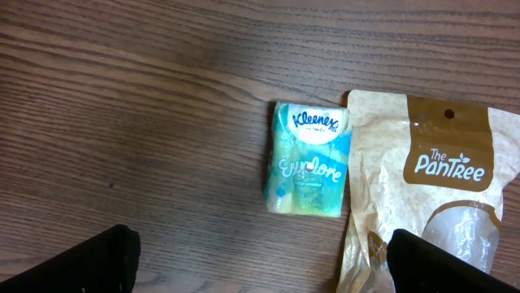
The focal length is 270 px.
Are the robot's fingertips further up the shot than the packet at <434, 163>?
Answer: no
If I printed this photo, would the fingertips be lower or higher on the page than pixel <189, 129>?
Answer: lower
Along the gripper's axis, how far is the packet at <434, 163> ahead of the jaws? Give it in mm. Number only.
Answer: 90
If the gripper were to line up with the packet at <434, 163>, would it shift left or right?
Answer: right
